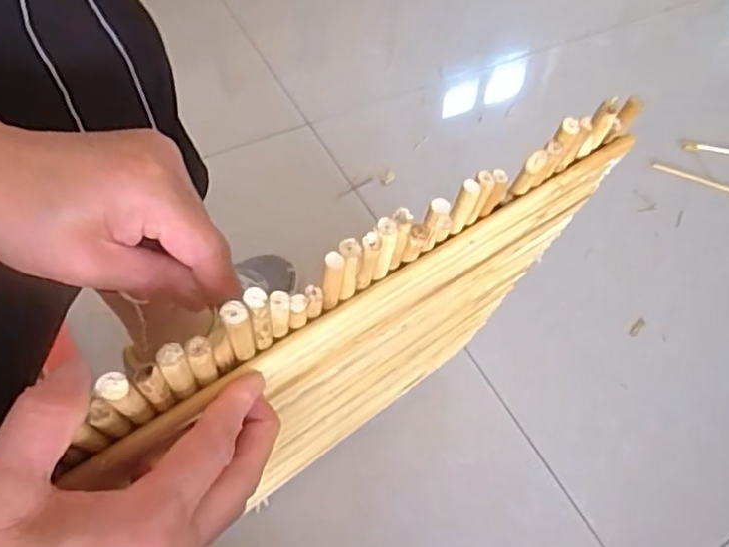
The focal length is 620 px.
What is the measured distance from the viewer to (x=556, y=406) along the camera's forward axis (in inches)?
29.37

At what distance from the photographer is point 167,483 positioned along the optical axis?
23.6cm

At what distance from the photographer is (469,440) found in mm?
720

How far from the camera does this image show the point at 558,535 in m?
0.66

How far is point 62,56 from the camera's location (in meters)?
0.37

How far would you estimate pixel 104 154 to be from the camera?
10.56 inches

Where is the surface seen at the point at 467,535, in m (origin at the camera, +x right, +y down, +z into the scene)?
(0.111, 0.281, 0.660)

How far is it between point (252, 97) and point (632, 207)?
1755 millimetres

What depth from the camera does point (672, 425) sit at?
73.9 centimetres

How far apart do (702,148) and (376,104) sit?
22.22 inches

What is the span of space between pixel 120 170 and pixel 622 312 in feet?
2.38

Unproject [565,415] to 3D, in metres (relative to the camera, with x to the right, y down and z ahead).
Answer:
(0.245, 0.173, 0.741)

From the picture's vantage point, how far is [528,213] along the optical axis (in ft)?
1.18

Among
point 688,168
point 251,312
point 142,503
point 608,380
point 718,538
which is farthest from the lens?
point 688,168

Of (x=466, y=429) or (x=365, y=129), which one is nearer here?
(x=466, y=429)

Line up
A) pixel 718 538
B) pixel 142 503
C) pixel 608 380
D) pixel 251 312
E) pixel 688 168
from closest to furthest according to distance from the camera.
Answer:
1. pixel 142 503
2. pixel 251 312
3. pixel 718 538
4. pixel 608 380
5. pixel 688 168

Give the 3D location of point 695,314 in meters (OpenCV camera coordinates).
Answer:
(0.460, 0.057, 0.832)

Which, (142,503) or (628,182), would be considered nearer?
(142,503)

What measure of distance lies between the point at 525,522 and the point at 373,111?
0.72 m

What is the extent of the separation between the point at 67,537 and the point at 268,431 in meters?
0.09

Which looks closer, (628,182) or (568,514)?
(568,514)

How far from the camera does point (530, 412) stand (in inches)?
29.03

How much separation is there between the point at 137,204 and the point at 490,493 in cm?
55.4
